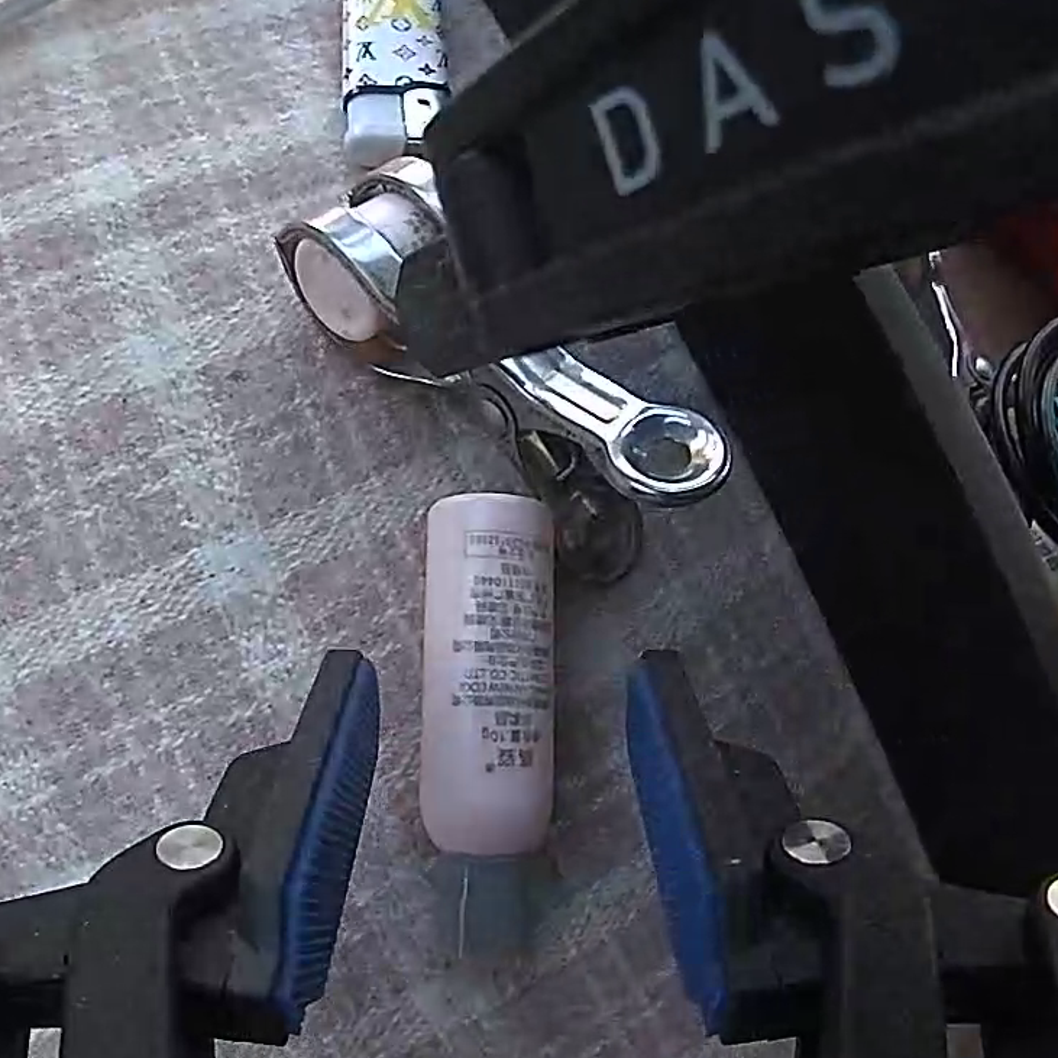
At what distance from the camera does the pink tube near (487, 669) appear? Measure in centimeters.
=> I'd estimate 12.5 centimeters.
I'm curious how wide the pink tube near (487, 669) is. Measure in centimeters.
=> It's about 2.0 centimeters across.
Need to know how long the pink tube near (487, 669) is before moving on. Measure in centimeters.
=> 5.4 centimeters, roughly.
